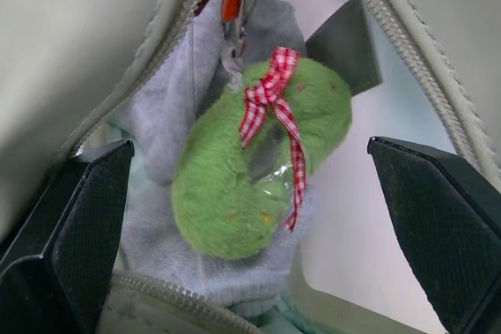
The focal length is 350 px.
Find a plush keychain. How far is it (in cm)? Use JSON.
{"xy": [292, 96], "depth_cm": 13.7}
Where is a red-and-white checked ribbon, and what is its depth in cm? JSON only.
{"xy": [263, 96], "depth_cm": 13.0}
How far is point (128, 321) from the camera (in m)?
0.083
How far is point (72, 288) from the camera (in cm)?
6.2
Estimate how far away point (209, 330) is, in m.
0.086
